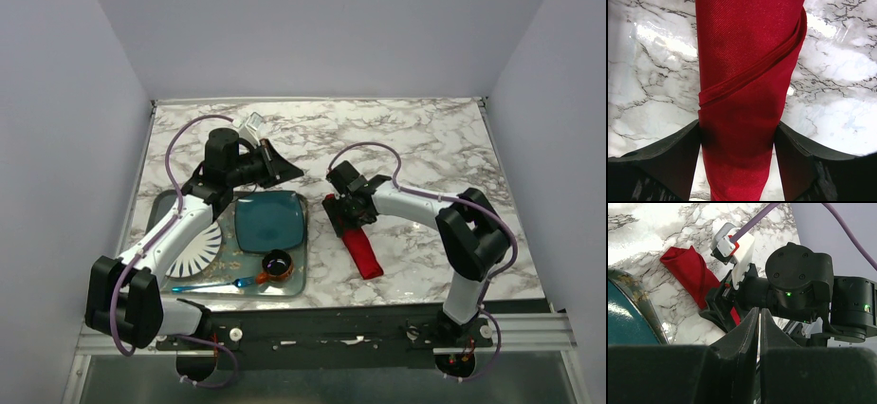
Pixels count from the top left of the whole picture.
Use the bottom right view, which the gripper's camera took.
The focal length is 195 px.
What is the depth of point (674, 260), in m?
0.300
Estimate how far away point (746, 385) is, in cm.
6.4
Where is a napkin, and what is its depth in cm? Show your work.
Pixel: (690, 272)
Edge pixels: (680, 283), (705, 262)
Size in the image = √((705 − 680)² + (283 − 262)²) = 33 px
Real size ≈ 5.6 cm
Distance from the camera = focal length × real size ÷ size in the image = 195 × 5.6 ÷ 33 = 33.1 cm
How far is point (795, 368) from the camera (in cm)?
3.1
